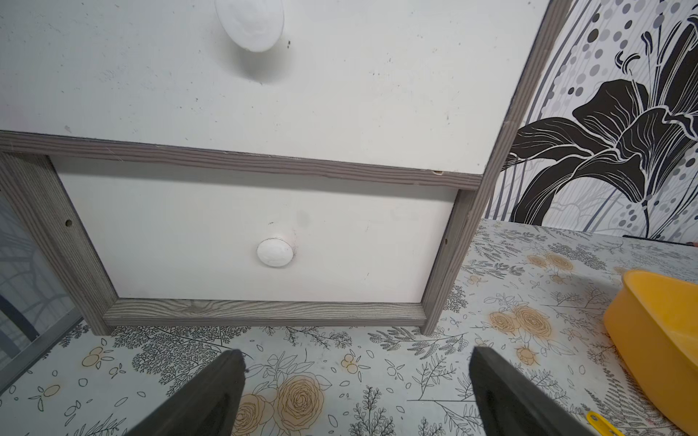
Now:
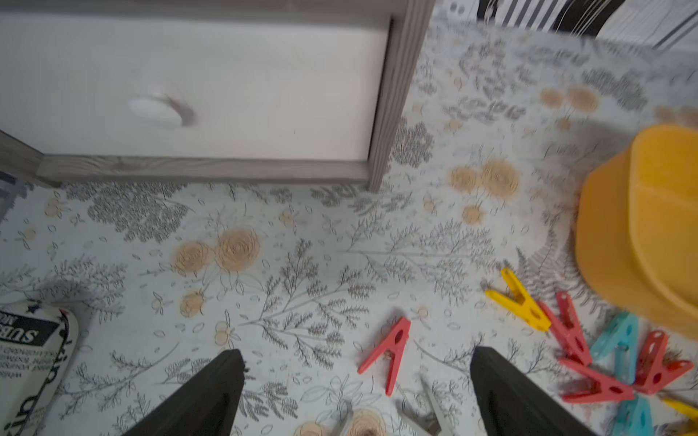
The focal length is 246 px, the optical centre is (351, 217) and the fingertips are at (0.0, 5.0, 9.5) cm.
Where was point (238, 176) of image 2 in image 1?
[306, 317]
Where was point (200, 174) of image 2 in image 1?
[269, 316]
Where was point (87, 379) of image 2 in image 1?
out of view
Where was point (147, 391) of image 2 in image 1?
out of view
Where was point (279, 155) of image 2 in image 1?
[345, 297]
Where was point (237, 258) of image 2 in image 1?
[299, 414]
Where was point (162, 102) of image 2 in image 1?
[286, 243]
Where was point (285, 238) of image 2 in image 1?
[351, 386]
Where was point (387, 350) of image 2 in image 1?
out of view
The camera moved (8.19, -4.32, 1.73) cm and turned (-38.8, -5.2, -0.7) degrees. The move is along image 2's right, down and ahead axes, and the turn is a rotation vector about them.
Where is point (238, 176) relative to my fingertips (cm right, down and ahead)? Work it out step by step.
Match in image 1: (306, 317)
Lens distortion: small
With the camera's turn undone = (306, 317) rotated by (38.8, 5.2, 0.7) degrees = (331, 143)
Disparity in x = 331 - 238 = 93 px
Pixels from centre = 331 - 351 = -20 px
Depth = (focal length * move right - pixels from centre * move ahead) / disparity = (246 * 8.19 - (-20) * 1.73) / 93 = (2014.74 - (-34.6)) / 93 = 2049.34 / 93 = 22.0 cm
Right of the camera: about -10.1 cm
Down from the camera: about -3.5 cm
From the fingertips = (right, down, depth) - fingertips = (-10.1, -3.5, 22.0) - (0.0, 5.0, 9.5) = (-10.1, -8.5, 12.5) cm
Would the fingertips close on that exact spot? no
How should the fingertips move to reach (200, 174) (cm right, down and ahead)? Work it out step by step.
Match in image 1: (269, 316)
Lens distortion: small
With the camera's turn undone = (269, 316) rotated by (38.8, 5.2, 0.7) degrees = (296, 141)
Disparity in x = 296 - 200 = 96 px
Pixels from centre = 296 - 351 = -55 px
Depth = (focal length * move right - pixels from centre * move ahead) / disparity = (246 * 8.19 - (-55) * 1.73) / 96 = (2014.74 - (-95.15)) / 96 = 2109.89 / 96 = 22.0 cm
Right of the camera: about -13.6 cm
Down from the camera: about -3.6 cm
From the fingertips = (right, down, depth) - fingertips = (-13.6, -3.6, 22.0) - (0.0, 5.0, 9.5) = (-13.6, -8.6, 12.5) cm
Would the fingertips close on that exact spot? no
